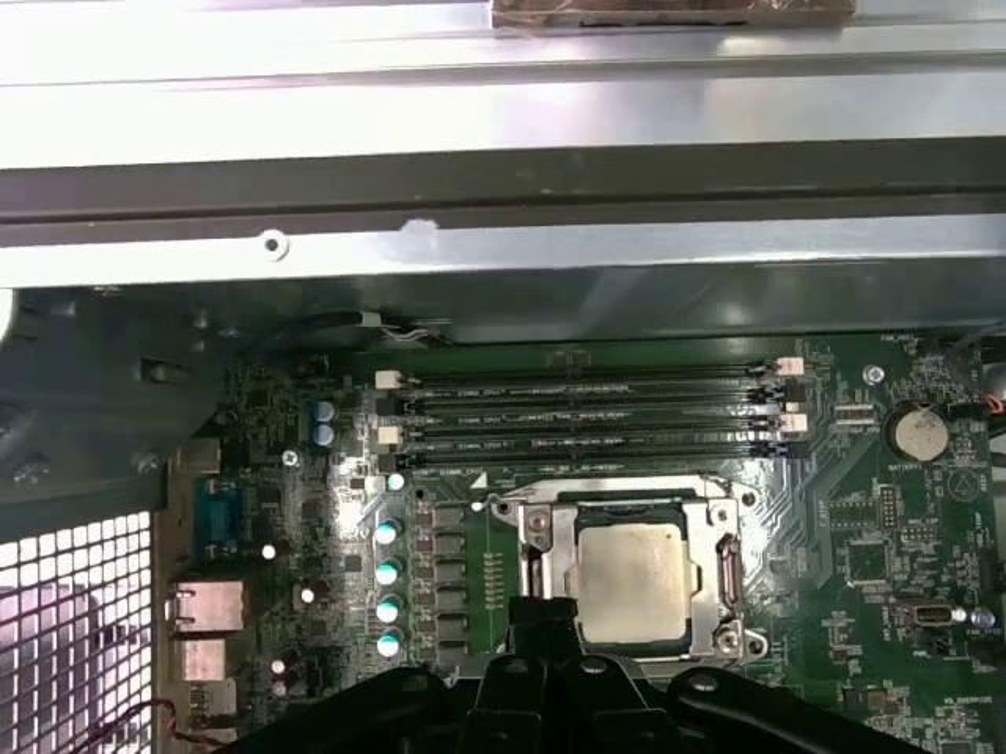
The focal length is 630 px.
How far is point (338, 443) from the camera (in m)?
0.242
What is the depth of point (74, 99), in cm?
27.5
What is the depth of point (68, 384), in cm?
13.0
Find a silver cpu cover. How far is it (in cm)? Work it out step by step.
Position in the image: (645, 549)
Opposite edges: (521, 584), (739, 565)
Apparent size = √((739 - 521)² + (584 - 565)²) = 219 px
Physical size ≈ 8.2 cm
Depth = focal length · physical size / apparent size = 630 · 8.2 / 219 = 23.6 cm
